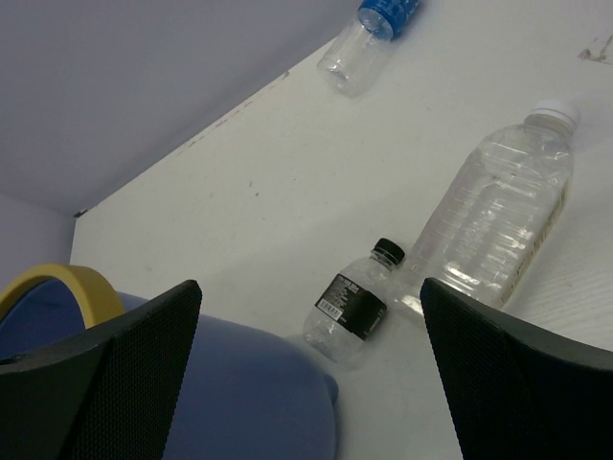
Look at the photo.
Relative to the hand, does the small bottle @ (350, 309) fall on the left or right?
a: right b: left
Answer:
a: right
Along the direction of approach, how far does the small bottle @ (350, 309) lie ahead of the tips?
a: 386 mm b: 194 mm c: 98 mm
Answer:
c: 98 mm
